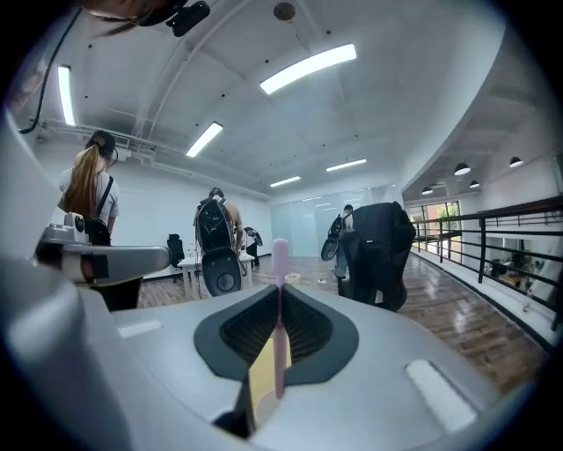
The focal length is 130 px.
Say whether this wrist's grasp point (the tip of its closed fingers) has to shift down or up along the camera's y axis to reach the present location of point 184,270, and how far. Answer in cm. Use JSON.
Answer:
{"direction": "down", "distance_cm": 48.7}

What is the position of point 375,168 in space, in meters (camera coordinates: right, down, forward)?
(2.947, -1.671, 3.537)

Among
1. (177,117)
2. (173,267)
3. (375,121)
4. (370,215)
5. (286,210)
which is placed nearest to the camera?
(370,215)

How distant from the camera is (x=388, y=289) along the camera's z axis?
2.103 feet

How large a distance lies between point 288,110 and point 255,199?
11.320 feet

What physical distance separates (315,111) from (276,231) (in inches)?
167.97

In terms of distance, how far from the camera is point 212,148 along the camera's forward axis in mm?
3201

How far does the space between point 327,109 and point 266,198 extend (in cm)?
402.7

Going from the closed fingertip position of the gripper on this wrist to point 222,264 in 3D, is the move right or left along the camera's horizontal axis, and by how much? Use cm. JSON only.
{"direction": "left", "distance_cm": 50.6}

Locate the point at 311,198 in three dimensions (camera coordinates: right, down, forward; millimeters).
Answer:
(1072, -823, 4662)

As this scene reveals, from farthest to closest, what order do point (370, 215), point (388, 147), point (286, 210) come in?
1. point (286, 210)
2. point (388, 147)
3. point (370, 215)

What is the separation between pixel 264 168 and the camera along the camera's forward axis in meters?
4.699

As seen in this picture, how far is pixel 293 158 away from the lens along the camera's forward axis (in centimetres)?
412.4

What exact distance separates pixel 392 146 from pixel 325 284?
4.388m

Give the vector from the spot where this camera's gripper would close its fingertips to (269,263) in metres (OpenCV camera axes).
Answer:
(-0.373, 1.246, 3.854)

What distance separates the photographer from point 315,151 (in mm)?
3796

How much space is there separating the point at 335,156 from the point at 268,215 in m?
3.458

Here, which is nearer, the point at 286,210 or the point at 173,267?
the point at 173,267

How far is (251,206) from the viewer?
197.23 inches

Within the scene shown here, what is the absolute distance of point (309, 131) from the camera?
2.960 m

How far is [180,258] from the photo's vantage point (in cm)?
293.7

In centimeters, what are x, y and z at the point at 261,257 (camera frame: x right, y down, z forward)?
(-78.0, 138.9, 497.1)

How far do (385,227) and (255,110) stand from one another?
3033 millimetres

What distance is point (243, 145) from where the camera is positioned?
10.932 ft

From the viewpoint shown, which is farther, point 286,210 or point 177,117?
point 286,210

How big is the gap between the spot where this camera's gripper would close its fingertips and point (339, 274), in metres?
1.104

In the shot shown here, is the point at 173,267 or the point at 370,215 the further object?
the point at 173,267
